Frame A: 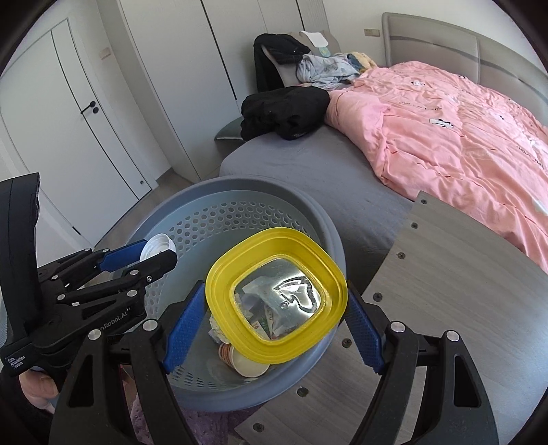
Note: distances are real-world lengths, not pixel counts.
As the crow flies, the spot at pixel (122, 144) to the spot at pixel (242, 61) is 112.8 centimetres.
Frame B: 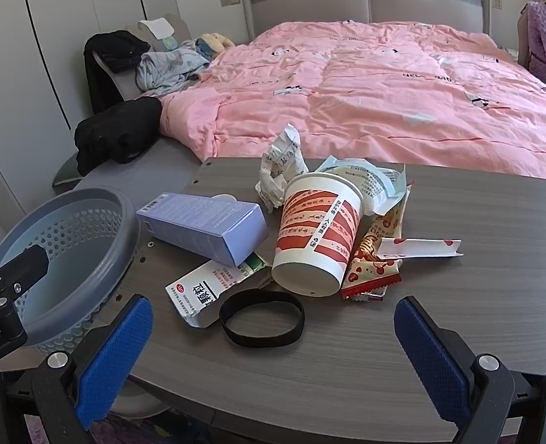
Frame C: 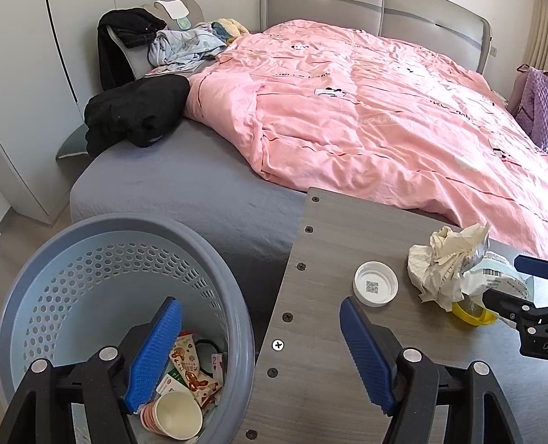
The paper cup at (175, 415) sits 25.0 centimetres from the camera.
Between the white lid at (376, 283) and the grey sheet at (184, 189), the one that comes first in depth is the white lid.
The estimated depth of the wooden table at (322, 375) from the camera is 16.5 centimetres.
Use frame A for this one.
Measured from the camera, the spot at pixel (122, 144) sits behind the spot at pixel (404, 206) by 90.3 centimetres.
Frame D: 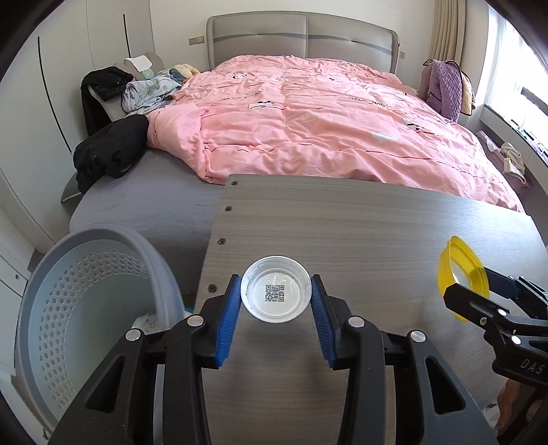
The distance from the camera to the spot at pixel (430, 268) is 17.6 centimetres.
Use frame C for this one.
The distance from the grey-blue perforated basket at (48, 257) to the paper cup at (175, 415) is 25.1 centimetres.
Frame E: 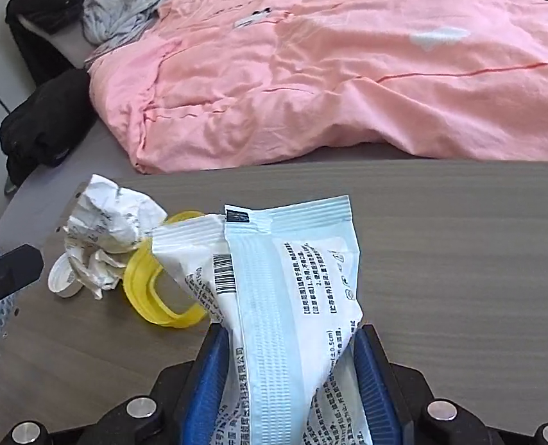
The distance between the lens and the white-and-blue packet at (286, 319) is 11.0 centimetres.
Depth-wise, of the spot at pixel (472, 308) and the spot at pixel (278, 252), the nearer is the spot at pixel (278, 252).
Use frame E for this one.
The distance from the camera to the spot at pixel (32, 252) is 16.5 centimetres.
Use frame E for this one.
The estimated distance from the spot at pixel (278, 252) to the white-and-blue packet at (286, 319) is 2.6 centimetres.
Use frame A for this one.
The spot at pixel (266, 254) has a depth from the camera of 13.2 centimetres.
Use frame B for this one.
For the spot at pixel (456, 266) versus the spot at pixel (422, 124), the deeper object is the spot at pixel (422, 124).
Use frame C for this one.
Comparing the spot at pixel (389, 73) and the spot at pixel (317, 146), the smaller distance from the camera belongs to the spot at pixel (317, 146).
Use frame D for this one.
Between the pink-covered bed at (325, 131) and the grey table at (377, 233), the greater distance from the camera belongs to the pink-covered bed.
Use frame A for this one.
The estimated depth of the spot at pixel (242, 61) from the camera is 113.2 centimetres.
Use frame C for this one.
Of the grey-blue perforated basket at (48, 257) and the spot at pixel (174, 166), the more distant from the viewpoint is the spot at pixel (174, 166).
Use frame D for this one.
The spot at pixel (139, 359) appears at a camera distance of 5.2 centimetres.
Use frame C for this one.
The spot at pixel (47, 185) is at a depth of 95.3 centimetres.
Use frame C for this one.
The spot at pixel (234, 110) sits 50.8 centimetres from the camera.
